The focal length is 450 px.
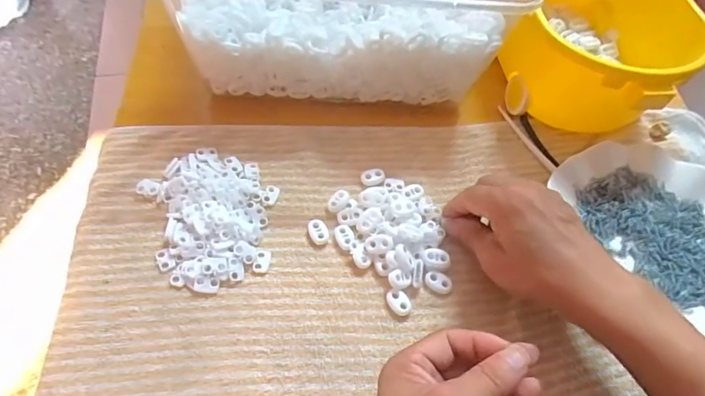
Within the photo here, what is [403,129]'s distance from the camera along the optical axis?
0.441 m

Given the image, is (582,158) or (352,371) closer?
(352,371)

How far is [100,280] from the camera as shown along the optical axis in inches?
13.62

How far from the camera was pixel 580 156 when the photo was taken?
0.419 m

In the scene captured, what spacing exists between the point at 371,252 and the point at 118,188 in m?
0.221

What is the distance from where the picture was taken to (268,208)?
388mm

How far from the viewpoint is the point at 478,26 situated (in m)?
0.386

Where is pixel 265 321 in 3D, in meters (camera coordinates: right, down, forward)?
(-0.065, 0.093, 0.339)

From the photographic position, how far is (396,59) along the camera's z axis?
39.6cm

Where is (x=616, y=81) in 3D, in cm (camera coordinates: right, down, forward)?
(21.9, -9.7, 37.7)

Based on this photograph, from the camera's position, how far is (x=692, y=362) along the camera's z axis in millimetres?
263

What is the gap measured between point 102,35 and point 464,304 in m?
1.225

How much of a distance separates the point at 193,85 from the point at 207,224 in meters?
0.200

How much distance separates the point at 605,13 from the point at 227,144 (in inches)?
17.75

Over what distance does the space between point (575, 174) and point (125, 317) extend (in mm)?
394

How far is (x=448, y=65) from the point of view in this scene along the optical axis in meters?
0.401

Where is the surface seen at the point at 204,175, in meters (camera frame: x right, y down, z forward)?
(-0.127, -0.020, 0.390)

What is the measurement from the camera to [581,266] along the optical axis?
29.7 centimetres

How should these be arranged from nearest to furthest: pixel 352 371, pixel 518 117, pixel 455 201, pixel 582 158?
pixel 352 371, pixel 455 201, pixel 582 158, pixel 518 117

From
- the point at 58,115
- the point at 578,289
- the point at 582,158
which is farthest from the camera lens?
the point at 58,115

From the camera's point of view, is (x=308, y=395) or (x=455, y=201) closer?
(x=308, y=395)

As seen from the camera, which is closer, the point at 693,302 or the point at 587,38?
the point at 693,302

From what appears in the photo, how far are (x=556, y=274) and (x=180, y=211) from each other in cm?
28.6
